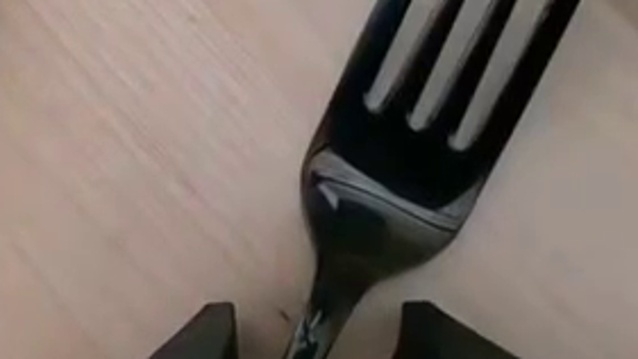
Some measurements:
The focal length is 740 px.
**Distance of the blue-handled fork at (403, 160) from the lens? [meters] Number only.**
0.102

**For this image, determine the depth of the spot at pixel (514, 17). [meters] Number only.**
0.108

**Estimate depth: the spot at pixel (312, 148). [meters] Number only.**
0.105

**What distance is the spot at pixel (94, 296) from the camera at? [meters] Number only.**
0.104

**The spot at pixel (253, 264) is how far from the camera? [meters] Number only.**
0.104

**I'd like the distance from the camera to the spot at pixel (446, 205). [meters] Number only.**
0.102

**Find the depth of the spot at pixel (196, 142). [meters] Number only.**
0.107

**Distance of the spot at pixel (416, 205) from the lens? [meters] Number only.**
0.101

